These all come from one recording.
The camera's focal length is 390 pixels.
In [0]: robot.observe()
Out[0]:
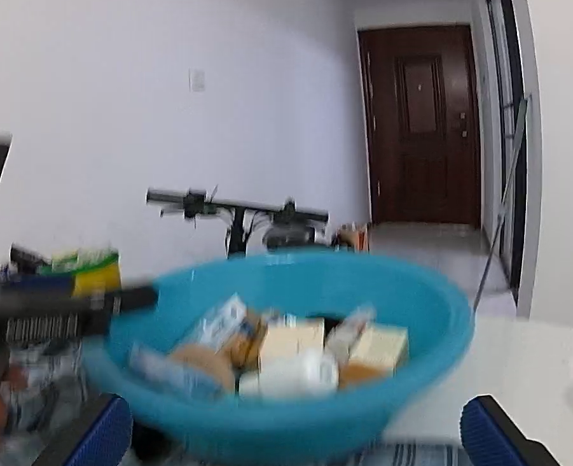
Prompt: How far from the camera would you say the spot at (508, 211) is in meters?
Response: 2.59 meters

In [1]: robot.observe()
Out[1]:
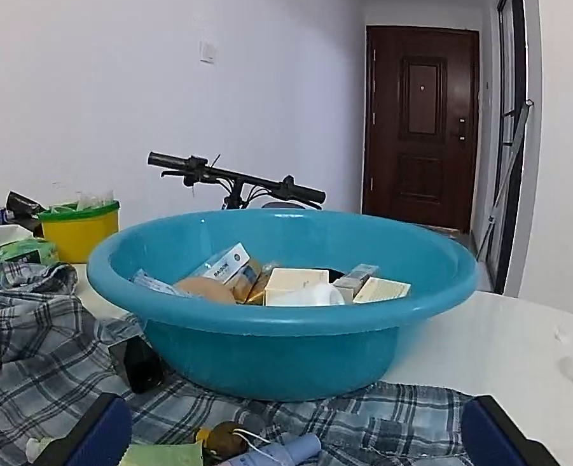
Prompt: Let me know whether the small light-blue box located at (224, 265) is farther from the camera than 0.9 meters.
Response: No

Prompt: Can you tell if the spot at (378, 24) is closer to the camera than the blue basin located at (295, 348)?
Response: No

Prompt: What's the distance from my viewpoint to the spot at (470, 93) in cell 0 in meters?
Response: 3.40 meters

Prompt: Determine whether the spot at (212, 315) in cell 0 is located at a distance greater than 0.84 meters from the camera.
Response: No

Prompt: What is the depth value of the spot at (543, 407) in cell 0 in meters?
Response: 0.28 meters

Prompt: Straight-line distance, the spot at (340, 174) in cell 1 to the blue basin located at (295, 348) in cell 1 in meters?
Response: 3.16 meters

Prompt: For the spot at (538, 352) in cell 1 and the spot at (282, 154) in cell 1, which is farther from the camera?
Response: The spot at (282, 154) in cell 1

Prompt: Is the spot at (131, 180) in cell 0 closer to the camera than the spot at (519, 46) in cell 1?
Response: Yes

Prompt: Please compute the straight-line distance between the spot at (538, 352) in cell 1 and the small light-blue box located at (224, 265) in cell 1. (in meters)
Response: 0.35 meters

